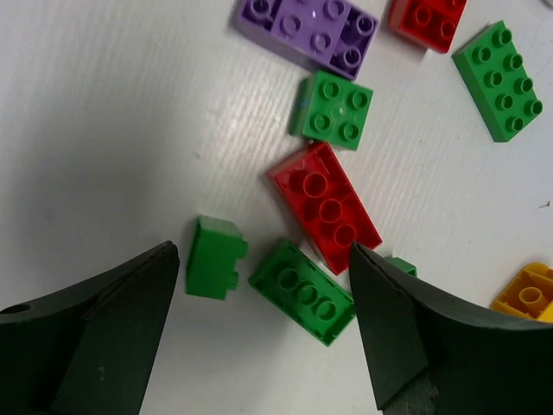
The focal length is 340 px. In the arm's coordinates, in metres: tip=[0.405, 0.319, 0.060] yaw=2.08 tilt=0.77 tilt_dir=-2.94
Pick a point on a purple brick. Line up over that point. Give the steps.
Purple brick: pixel (327, 35)
Where the gripper would land: (245, 231)
Offset right in the picture ≈ 0.034 m
Offset up in the picture ≈ 0.097 m
Picture right, in the arm's axes = (cos(yaw), sin(yaw)) = (cos(2.08), sin(2.08)) = (-0.487, 0.873)
Picture up, in the arm's axes = (-sin(yaw), cos(yaw)) = (-0.873, -0.487)
Move = offset right × picture right + offset up × picture up = 0.034 × (-0.487, 0.873) + 0.097 × (-0.873, -0.487) = (-0.101, -0.018) m
New position = tip + move = (0.405, 0.319) + (-0.101, -0.018) = (0.304, 0.301) m
Length of the move = √((-0.101)² + (-0.018)²) = 0.103 m
Already lined up (within 0.02 m)? 0.103 ≥ 0.02, so no
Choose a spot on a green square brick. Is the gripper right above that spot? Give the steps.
Green square brick: pixel (331, 111)
Where the gripper would land: (245, 231)
Offset right in the picture ≈ 0.039 m
Offset up in the picture ≈ 0.063 m
Picture right, in the arm's axes = (cos(yaw), sin(yaw)) = (cos(2.08), sin(2.08)) = (-0.487, 0.873)
Picture up, in the arm's axes = (-sin(yaw), cos(yaw)) = (-0.873, -0.487)
Move = offset right × picture right + offset up × picture up = 0.039 × (-0.487, 0.873) + 0.063 × (-0.873, -0.487) = (-0.074, 0.003) m
New position = tip + move = (0.405, 0.319) + (-0.074, 0.003) = (0.331, 0.322) m
Length of the move = √((-0.074)² + 0.003²) = 0.074 m
Lined up (within 0.02 m)? 0.074 ≥ 0.02, so no
